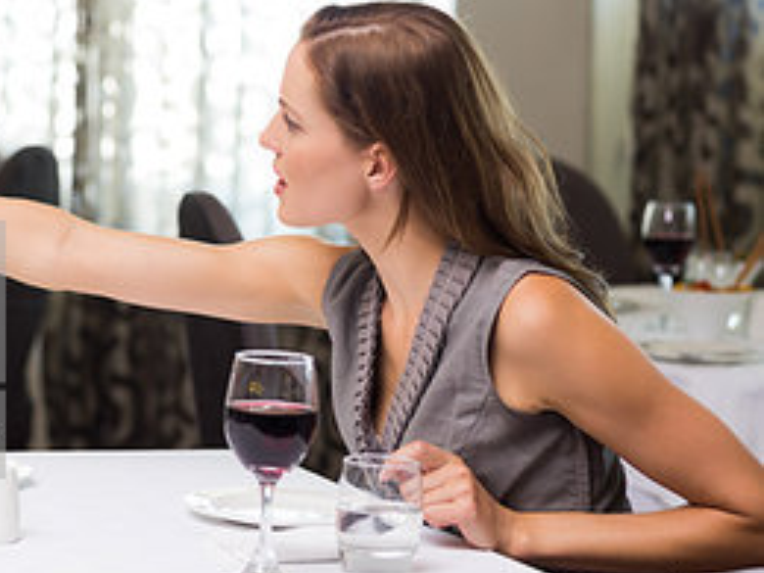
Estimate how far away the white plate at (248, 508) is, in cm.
280.0
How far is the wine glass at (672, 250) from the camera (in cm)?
456.5
